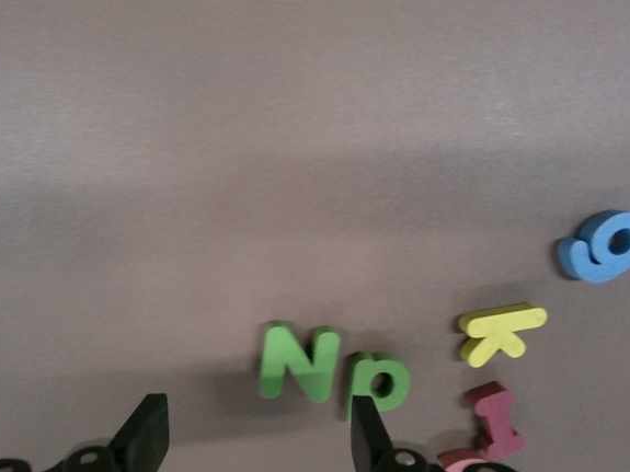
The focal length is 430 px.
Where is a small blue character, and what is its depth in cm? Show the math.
Position in the image: (594, 256)
Endpoints: (594, 215), (594, 281)
Span in the image = 281 - 215 = 66 px
Actual span: about 2.7 cm
Depth = focal length * actual span / span in the image = 430 * 2.7 / 66 = 17.6 cm
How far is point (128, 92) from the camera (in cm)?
15.3
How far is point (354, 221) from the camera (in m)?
0.168
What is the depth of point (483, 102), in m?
0.161
